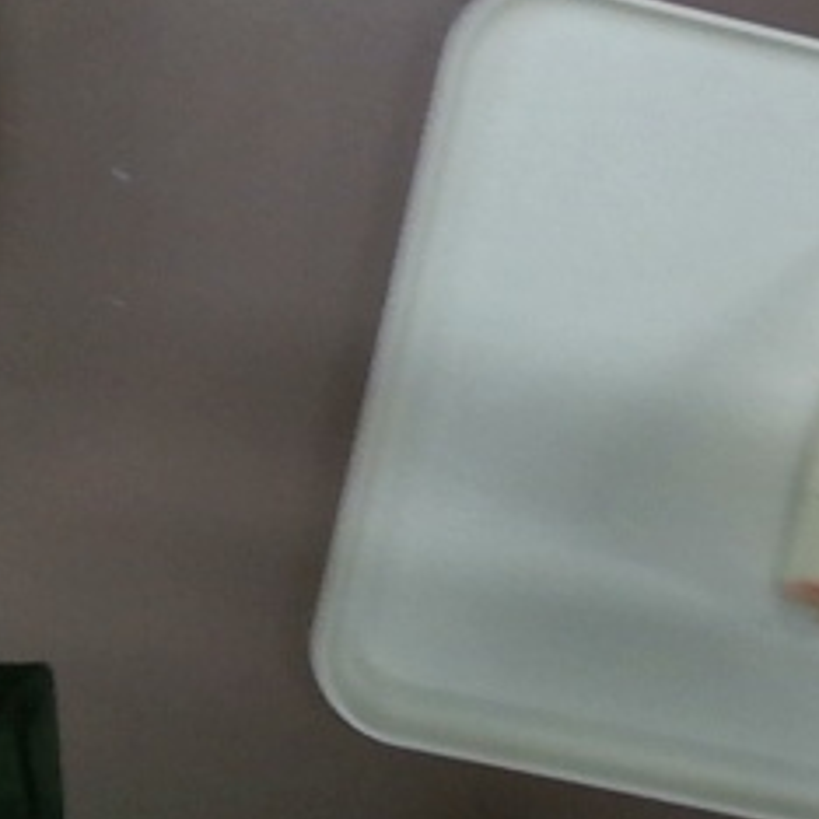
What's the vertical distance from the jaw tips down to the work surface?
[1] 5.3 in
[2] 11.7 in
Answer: 2
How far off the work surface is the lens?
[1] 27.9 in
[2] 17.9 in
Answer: 2
